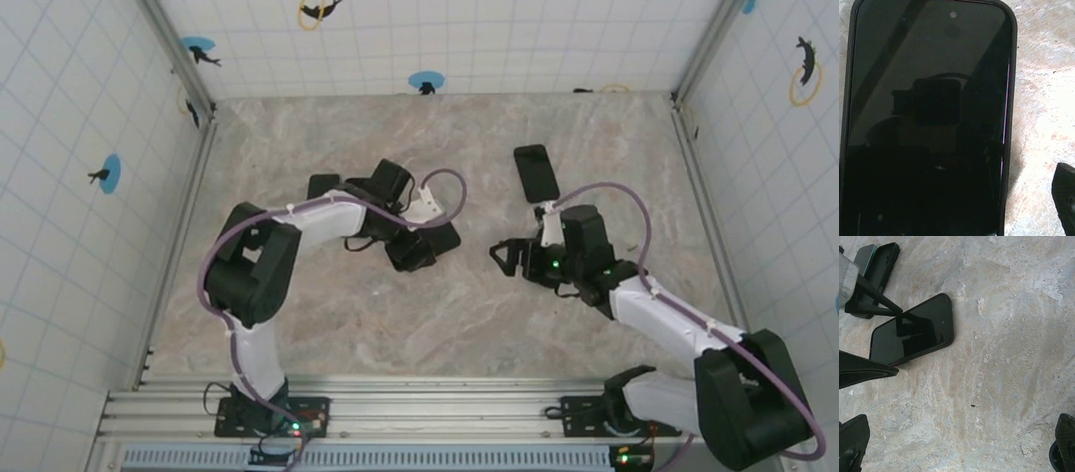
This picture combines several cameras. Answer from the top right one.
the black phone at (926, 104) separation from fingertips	3 centimetres.
